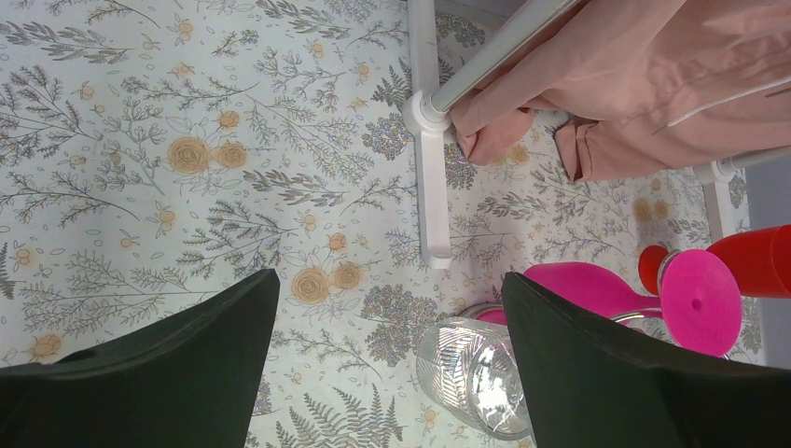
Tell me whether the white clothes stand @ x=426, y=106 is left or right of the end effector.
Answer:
right
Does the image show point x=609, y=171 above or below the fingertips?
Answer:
above
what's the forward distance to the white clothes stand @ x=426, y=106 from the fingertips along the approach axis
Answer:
32.2 cm
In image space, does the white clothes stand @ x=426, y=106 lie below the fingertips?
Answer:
no
